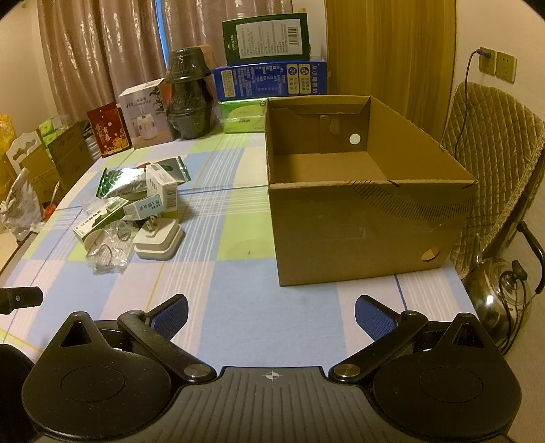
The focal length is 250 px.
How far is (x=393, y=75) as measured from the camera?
26.04 inches

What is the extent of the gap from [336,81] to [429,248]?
26.61 inches

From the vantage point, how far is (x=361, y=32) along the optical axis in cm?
56.8

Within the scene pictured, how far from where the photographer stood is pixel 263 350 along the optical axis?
23.1 centimetres

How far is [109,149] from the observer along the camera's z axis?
2.113ft

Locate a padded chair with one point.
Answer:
(494,163)

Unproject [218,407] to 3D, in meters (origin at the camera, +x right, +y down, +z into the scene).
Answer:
(-0.011, 0.036, 0.045)

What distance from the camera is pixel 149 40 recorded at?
3.615 feet

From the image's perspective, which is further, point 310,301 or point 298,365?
point 310,301

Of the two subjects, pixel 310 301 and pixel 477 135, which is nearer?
pixel 310 301

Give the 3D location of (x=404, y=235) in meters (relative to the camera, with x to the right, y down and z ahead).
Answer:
(0.133, 0.000, 0.232)

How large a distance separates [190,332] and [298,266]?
0.440 feet

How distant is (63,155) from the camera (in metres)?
0.96

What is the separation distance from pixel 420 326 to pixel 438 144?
0.887 feet

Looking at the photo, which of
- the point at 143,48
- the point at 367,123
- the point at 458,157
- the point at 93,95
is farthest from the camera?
the point at 93,95

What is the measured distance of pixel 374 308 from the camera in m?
0.11

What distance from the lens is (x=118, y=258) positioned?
0.33 meters

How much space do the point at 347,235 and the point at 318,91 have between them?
46.0cm

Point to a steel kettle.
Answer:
(504, 293)
